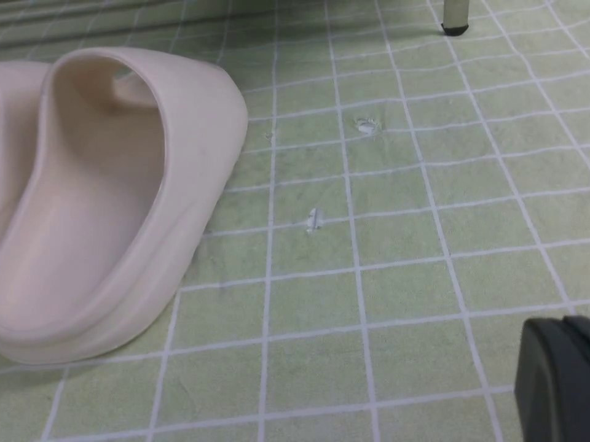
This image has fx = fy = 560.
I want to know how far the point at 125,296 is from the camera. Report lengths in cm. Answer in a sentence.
The distance between the lens and the point at 125,296 is 27.8 cm.
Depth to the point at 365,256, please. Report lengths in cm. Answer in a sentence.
The camera is separated from the point at 365,256 by 30.6 cm.
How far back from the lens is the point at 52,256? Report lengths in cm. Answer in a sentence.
The distance between the lens and the point at 52,256 is 31.4 cm.
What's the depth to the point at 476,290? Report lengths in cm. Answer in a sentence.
The depth of the point at 476,290 is 27.6 cm.
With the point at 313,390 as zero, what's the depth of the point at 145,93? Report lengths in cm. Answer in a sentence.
Relative to the camera, the point at 145,93 is deeper than the point at 313,390 by 19.1 cm.
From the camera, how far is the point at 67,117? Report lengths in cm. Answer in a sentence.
Looking through the camera, the point at 67,117 is about 36.8 cm away.
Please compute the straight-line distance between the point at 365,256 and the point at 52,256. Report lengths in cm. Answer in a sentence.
The vector from the point at 365,256 to the point at 52,256 has a length of 17.0 cm.
